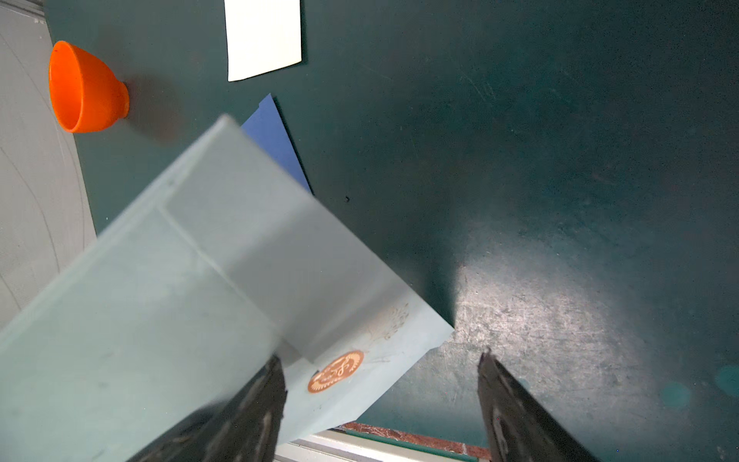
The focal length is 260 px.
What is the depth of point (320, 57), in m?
0.245
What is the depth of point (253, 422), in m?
0.082
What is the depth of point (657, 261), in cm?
15.7
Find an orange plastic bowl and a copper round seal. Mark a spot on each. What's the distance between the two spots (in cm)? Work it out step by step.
Orange plastic bowl: pixel (88, 93), depth ≈ 34.6 cm
Copper round seal: pixel (345, 364), depth ≈ 14.0 cm
Gap in the image plane ≈ 43.7 cm
Depth gap = 34.6 - 14.0 = 20.6 cm
Distance = sqrt(gap in the image plane^2 + depth gap^2) = sqrt(43.7^2 + 20.6^2) = 48.3 cm
